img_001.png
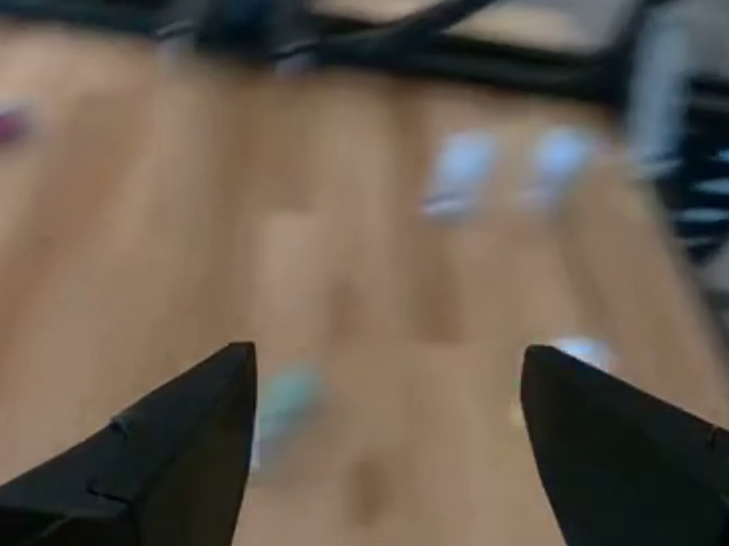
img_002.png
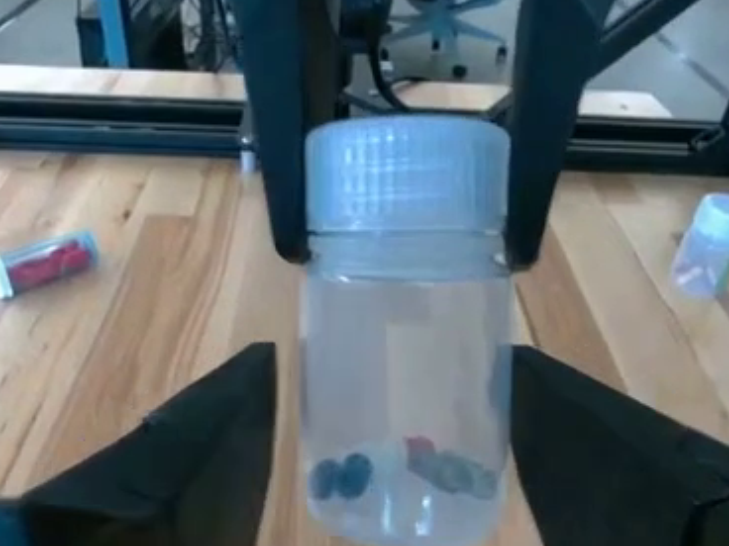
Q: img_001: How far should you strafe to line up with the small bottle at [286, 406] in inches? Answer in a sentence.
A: With respect to the gripper tips, the lateral displacement of the small bottle at [286, 406] is 1.7 in left.
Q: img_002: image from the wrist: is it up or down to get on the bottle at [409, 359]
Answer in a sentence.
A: In the camera picture, the jaws need to travel toward the bottle at [409, 359] by going up.
